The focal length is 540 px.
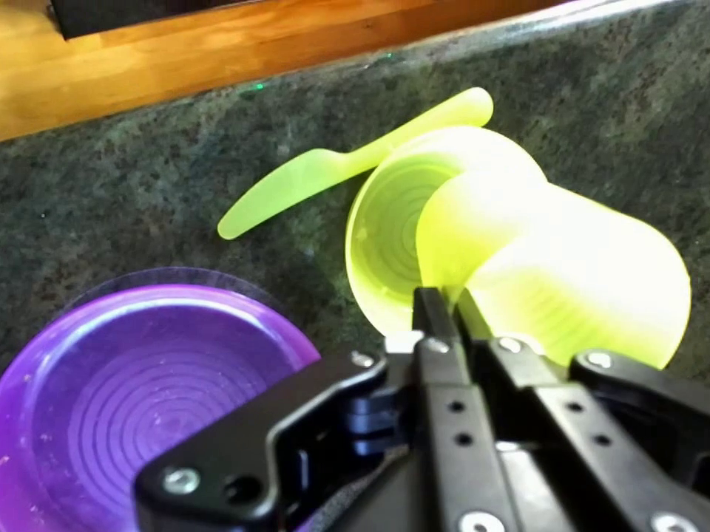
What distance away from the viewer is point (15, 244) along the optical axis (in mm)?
269

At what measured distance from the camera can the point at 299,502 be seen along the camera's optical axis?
0.331 ft

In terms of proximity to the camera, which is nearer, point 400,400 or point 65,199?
point 400,400

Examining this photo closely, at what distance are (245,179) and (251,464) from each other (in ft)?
0.735

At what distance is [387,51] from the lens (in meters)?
0.309

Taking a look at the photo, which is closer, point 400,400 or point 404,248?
point 400,400

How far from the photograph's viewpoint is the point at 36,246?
0.891ft

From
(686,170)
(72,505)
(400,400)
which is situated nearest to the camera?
(400,400)

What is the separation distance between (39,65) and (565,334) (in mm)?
1178

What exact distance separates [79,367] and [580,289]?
0.248 m

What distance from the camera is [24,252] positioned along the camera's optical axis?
270 mm

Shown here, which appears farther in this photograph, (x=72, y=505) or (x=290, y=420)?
(x=72, y=505)

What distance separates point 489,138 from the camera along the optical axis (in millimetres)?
310

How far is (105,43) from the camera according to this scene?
1.071 metres

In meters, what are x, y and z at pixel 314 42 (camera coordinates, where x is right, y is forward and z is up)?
(-0.090, 1.205, 0.497)

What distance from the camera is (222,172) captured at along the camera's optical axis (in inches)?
11.40

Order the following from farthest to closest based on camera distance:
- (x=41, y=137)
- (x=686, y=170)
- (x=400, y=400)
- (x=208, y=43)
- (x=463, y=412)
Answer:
(x=208, y=43), (x=686, y=170), (x=41, y=137), (x=400, y=400), (x=463, y=412)

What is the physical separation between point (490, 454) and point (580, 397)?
1.06 inches

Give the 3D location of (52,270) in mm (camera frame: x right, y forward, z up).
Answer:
(-156, 275, -2)

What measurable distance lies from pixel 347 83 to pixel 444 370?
0.222 metres

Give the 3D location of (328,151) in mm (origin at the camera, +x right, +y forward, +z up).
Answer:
(-15, 300, 64)

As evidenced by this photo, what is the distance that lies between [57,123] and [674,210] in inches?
43.28

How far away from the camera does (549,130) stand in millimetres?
338
